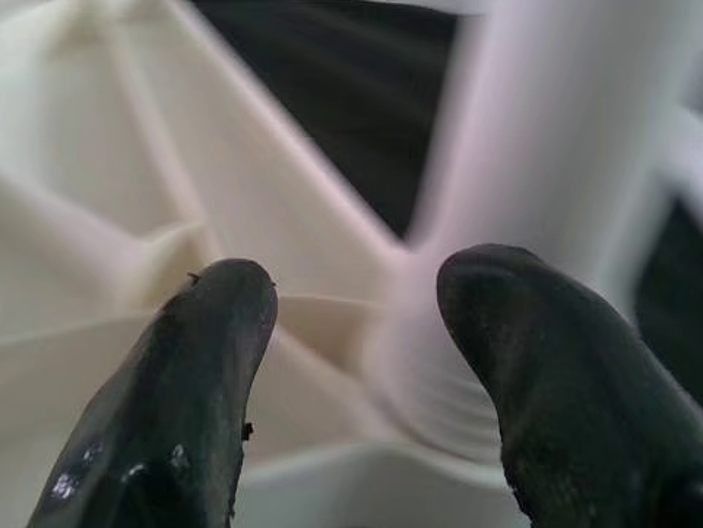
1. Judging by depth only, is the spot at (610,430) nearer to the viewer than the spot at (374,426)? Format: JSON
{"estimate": true}
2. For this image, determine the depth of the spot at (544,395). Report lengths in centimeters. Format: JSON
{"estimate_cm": 7.2}
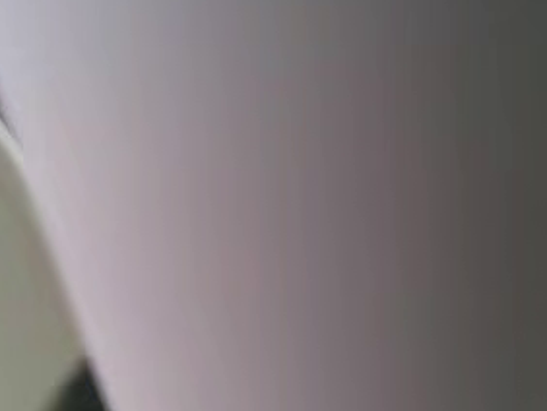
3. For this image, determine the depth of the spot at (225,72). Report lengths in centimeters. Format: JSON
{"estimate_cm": 4.5}
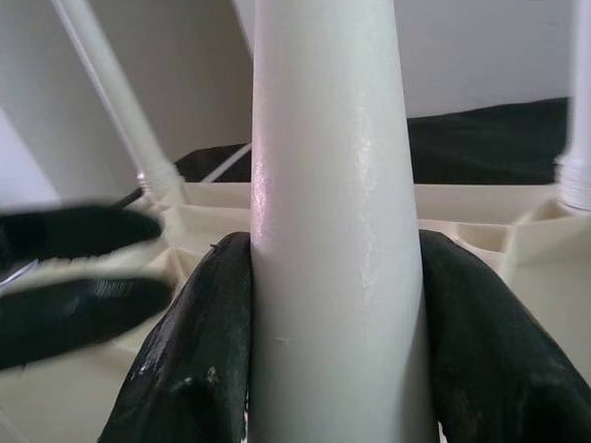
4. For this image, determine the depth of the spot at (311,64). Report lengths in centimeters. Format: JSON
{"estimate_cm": 7.7}
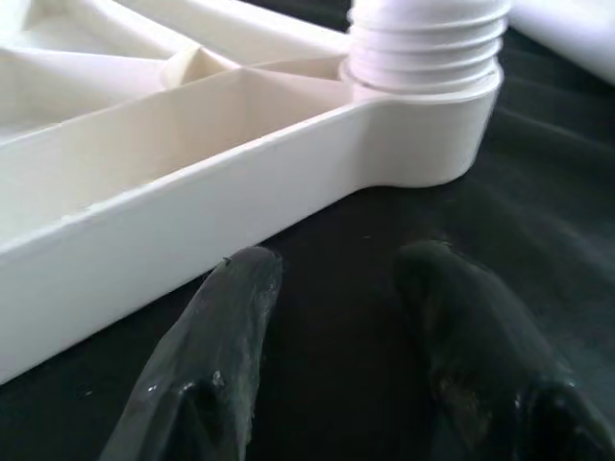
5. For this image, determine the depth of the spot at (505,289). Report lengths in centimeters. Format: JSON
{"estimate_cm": 7.1}
